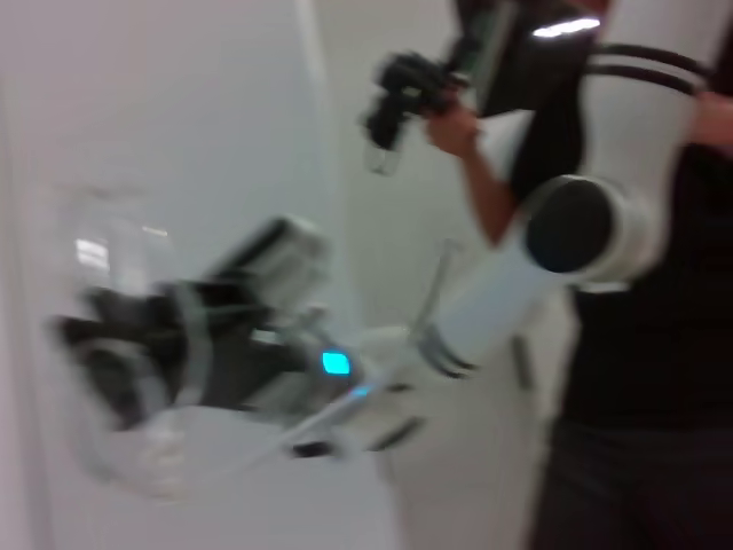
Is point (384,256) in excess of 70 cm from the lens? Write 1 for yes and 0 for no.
1

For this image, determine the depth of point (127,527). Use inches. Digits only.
31.2

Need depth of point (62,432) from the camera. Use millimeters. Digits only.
811

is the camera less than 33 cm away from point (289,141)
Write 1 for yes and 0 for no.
0

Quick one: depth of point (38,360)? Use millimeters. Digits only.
824

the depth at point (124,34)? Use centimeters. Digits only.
84.5

